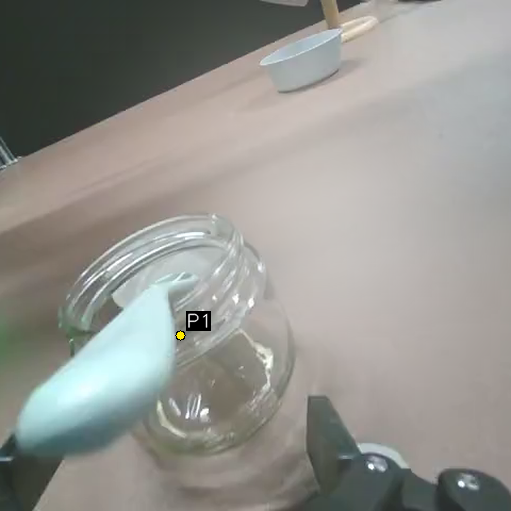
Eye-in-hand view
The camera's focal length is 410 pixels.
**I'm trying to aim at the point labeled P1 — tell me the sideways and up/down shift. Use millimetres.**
2 left, 32 up

